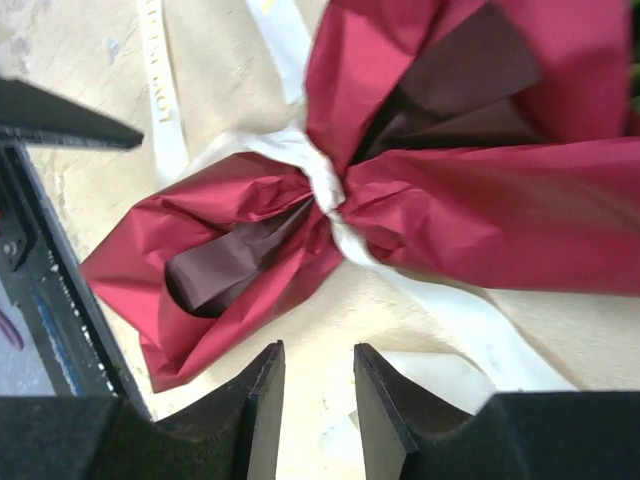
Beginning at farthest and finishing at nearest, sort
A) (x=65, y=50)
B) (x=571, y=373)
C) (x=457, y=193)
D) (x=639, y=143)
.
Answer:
(x=65, y=50) > (x=571, y=373) > (x=457, y=193) > (x=639, y=143)

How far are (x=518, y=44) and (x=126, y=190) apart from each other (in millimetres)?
303

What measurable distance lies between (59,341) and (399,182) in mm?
429

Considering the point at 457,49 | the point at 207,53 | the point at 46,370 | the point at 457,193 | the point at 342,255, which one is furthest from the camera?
the point at 46,370

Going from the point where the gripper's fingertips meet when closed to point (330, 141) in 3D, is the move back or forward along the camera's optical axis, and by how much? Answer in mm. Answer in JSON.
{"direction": "forward", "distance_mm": 27}

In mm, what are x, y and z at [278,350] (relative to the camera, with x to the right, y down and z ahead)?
(-13, 33, 131)

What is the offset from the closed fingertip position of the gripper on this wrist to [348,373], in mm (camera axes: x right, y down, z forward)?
(16, 36, 92)

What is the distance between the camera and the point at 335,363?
0.243m

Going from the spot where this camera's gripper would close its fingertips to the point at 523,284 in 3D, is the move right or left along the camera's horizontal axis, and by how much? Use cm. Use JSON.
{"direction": "right", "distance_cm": 7.0}

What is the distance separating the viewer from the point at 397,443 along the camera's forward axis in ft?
0.202

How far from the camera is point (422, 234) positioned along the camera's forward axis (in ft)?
0.534

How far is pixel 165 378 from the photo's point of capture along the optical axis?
25.9 centimetres

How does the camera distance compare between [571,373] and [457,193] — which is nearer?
[457,193]

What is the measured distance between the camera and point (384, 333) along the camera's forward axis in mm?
221

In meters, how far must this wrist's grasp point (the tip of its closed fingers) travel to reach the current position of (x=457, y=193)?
0.072

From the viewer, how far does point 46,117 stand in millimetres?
154

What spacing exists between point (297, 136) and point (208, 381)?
0.209 metres

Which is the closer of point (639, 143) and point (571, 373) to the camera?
point (639, 143)

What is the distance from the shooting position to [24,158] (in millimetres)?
445

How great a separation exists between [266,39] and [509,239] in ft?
0.560

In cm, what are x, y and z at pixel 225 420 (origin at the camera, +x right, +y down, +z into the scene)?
(-1.6, 3.1, 7.4)

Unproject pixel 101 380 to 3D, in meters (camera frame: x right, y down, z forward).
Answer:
(-0.204, 0.131, 0.403)

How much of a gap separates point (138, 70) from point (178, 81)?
0.154 ft

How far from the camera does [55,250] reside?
435 millimetres

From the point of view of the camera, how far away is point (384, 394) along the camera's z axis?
0.090 m

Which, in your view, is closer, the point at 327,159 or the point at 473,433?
the point at 473,433

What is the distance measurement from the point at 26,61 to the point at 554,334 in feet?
1.588
